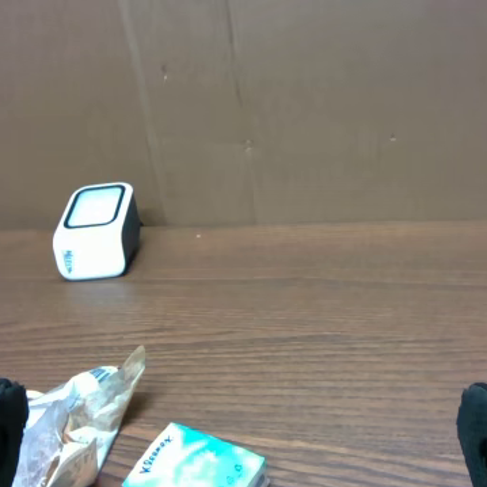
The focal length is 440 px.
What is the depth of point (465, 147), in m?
0.54
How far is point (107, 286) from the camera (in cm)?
53.8
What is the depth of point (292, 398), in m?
0.34
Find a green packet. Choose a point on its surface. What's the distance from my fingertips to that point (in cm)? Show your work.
Where the fingertips would meet: pixel (248, 404), depth ≈ 9.5 cm
Green packet: pixel (189, 460), depth ≈ 26.5 cm
Forward = object depth - fingertip depth = 26.5 - 9.5 = 17.0 cm
Right of the fingertips ≈ -3.6 cm
Down from the fingertips ≈ 9.7 cm
Straight-line distance = sqrt(forward^2 + right^2 + down^2) = sqrt(17.0^2 + (-3.6)^2 + 9.7^2) = 19.9 cm
